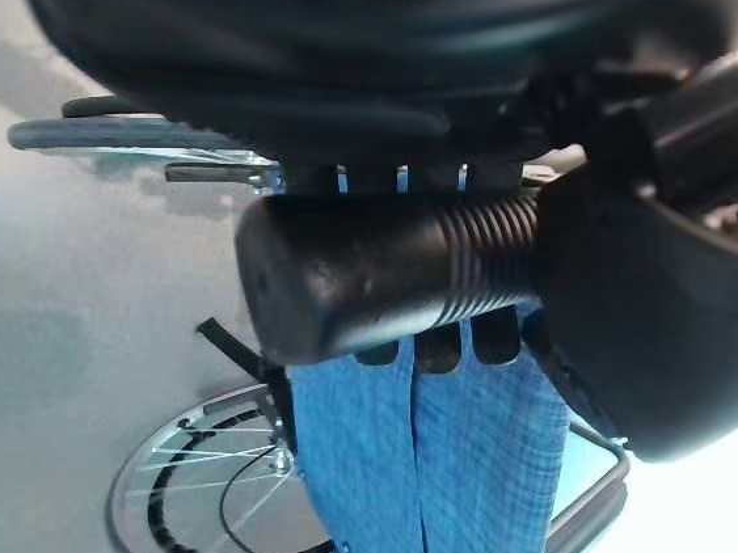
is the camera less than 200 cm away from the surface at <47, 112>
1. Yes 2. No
1

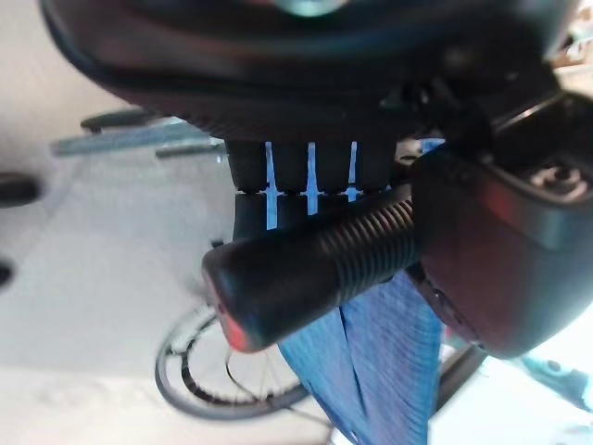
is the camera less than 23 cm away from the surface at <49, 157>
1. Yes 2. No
2

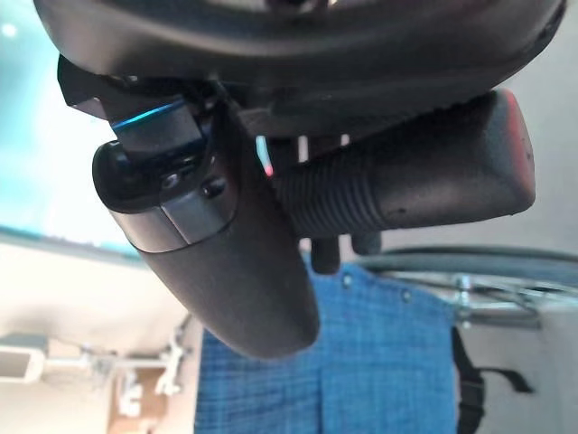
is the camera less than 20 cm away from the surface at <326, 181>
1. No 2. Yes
2

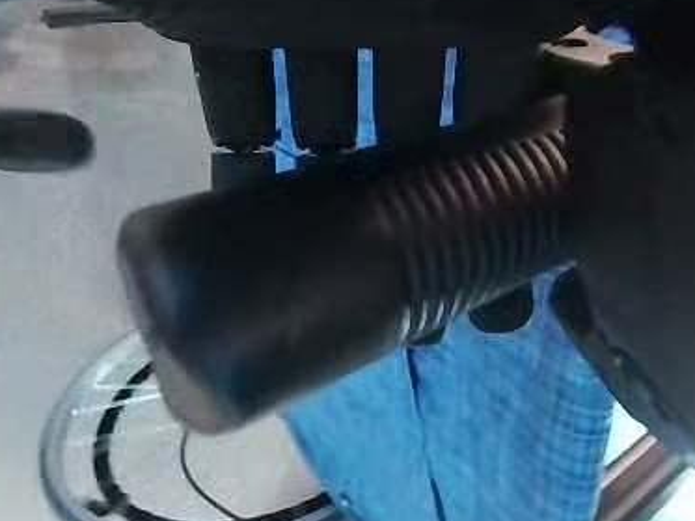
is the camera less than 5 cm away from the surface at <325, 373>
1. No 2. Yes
1

